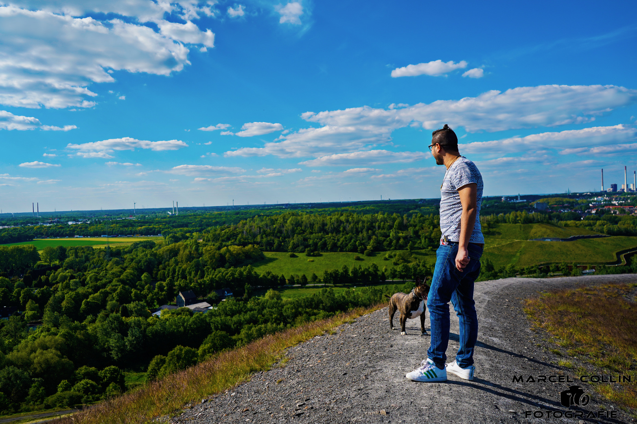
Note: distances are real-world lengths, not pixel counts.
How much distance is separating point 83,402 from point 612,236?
96078 mm

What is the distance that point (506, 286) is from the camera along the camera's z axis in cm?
1570

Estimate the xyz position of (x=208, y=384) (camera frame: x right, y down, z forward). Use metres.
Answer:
(-1.89, 2.98, 5.61)

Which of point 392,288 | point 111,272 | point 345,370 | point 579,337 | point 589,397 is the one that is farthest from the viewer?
point 111,272

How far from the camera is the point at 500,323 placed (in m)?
8.38

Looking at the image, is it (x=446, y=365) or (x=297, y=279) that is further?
(x=297, y=279)

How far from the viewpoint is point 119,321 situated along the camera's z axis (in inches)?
1459

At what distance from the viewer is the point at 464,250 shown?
3.23 metres

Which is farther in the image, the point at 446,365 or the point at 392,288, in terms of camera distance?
the point at 392,288

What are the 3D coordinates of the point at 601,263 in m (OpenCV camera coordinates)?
(47.30, 8.63, 54.19)

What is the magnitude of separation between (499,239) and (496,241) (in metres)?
3.65

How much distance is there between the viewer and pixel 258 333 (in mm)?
25656

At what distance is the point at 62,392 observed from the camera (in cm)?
2342

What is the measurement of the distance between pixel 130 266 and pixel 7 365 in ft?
182

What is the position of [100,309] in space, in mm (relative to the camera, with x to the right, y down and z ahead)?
(-36147, 16229, 53906)

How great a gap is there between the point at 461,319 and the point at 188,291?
64.5 metres

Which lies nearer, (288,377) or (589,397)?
(589,397)

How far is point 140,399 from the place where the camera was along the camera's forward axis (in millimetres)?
5656

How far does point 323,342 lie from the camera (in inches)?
299

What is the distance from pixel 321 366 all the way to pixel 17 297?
253ft

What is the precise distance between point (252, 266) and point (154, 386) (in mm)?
74134

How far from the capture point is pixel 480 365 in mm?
4855

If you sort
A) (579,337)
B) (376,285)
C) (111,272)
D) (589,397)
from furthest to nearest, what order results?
(111,272)
(376,285)
(579,337)
(589,397)
